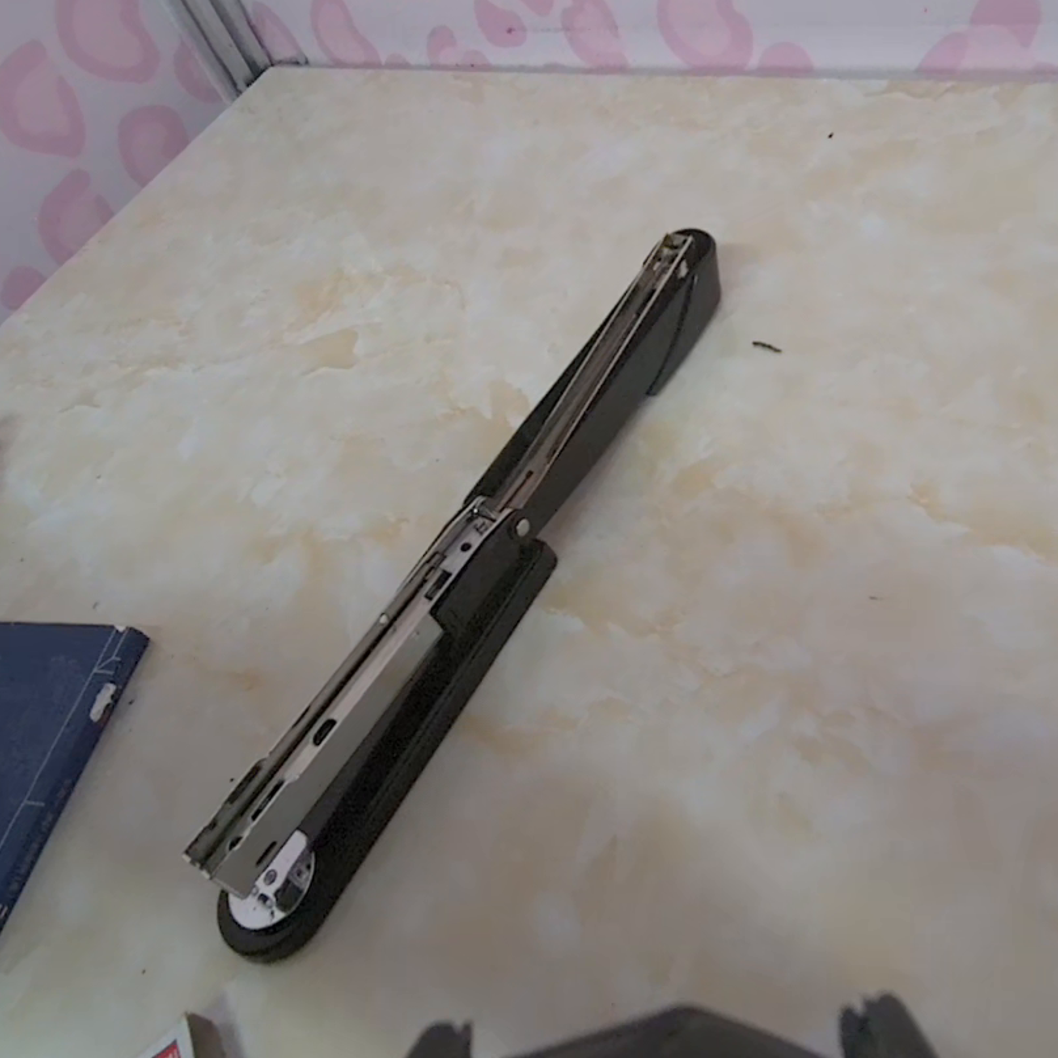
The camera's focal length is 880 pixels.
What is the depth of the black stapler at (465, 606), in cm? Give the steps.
Actual size ≈ 28.2 cm
Endpoints: (220, 931), (717, 273)
Size in the image = √((717 - 220)² + (931 - 273)²) = 825 px
Depth = focal length · actual size / size in the image = 880 · 28.2 / 825 = 30.1 cm
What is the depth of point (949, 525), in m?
0.284
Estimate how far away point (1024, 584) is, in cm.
26.5
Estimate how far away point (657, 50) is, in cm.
51.9
